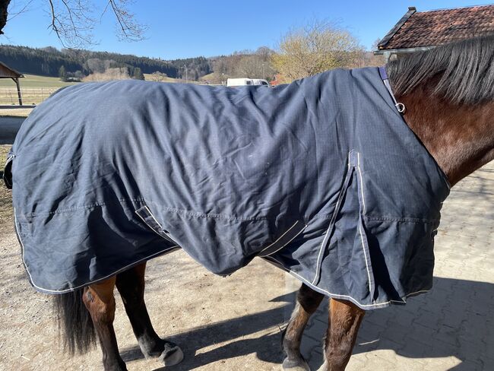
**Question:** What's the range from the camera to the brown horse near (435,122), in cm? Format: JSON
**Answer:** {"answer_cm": 168.8}

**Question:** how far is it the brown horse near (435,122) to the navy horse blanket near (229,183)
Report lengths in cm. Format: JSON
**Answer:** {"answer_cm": 84.2}

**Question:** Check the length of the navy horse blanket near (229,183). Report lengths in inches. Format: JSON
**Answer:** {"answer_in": 67.0}

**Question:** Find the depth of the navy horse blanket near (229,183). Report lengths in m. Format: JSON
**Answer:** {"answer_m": 1.642}

